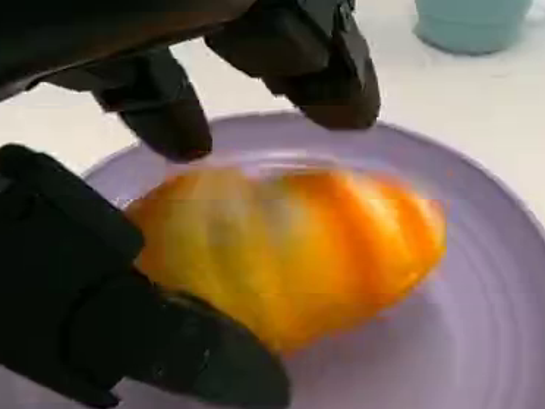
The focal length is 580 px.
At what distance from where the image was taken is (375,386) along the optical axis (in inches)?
7.26

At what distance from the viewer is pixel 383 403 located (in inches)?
7.11

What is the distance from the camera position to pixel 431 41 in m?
0.343

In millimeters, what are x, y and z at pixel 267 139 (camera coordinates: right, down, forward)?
(-2, -30, 265)

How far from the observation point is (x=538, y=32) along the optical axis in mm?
343

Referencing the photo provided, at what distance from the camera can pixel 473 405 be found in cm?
17.5

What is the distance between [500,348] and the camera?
185 millimetres

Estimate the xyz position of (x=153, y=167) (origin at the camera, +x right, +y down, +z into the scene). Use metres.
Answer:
(-0.054, -0.017, 0.259)

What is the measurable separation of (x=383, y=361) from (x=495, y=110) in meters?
0.160

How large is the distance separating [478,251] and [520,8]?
0.590 feet

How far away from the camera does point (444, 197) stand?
228mm

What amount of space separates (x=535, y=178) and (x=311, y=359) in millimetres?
134

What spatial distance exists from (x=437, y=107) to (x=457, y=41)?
59mm

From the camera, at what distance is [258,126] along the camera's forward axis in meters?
0.265

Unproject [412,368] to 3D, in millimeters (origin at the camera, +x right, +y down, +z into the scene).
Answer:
(44, 52, 187)

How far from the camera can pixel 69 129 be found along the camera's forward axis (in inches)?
12.10
